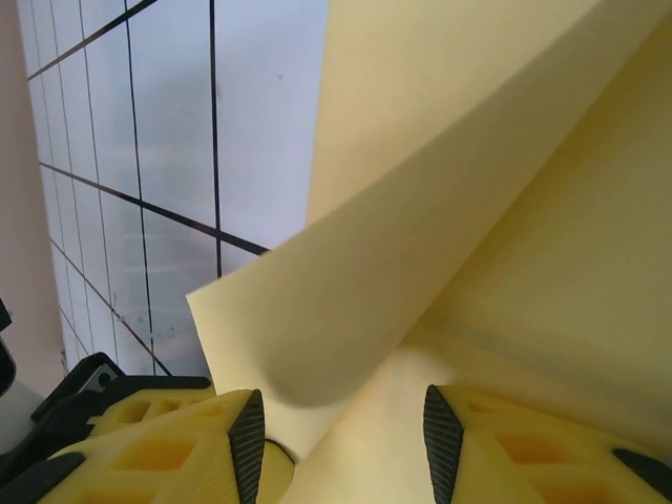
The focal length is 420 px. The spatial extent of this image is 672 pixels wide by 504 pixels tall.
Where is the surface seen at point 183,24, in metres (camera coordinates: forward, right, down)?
(0.170, -0.063, -0.096)

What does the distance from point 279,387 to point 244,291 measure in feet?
0.095

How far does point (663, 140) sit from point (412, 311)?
0.188 ft

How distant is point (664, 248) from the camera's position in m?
0.062

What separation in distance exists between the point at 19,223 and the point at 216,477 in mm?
649

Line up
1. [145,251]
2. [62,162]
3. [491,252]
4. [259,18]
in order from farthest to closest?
[62,162] > [145,251] > [259,18] > [491,252]

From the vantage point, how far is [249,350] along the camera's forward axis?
10.5cm

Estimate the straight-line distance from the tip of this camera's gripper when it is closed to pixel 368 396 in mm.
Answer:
26

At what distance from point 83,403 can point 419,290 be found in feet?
0.425

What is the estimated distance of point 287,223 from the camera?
0.134 metres

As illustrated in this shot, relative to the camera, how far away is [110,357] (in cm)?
37.2

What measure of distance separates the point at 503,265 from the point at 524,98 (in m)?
0.031

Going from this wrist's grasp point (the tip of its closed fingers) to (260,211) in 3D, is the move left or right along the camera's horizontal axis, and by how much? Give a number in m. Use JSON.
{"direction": "left", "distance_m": 0.028}

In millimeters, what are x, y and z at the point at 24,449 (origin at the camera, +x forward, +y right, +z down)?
(138, -104, 65)

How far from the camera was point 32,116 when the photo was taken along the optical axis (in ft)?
1.769

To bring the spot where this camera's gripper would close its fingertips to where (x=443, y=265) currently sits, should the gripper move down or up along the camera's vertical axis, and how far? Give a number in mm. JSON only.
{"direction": "up", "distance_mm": 33}

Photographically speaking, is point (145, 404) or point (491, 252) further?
point (145, 404)

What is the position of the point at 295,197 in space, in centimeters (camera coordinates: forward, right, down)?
(12.9, -1.2, -1.8)

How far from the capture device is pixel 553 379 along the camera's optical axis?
0.077m

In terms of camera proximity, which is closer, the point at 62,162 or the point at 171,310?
the point at 171,310

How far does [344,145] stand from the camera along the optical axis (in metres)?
0.109

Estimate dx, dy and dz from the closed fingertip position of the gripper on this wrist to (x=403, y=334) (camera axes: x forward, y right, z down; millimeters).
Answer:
(9, 15, -15)

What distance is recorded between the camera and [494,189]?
0.080 meters

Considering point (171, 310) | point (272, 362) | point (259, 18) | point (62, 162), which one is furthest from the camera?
point (62, 162)

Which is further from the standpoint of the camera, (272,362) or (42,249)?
(42,249)

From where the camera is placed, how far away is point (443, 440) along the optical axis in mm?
83
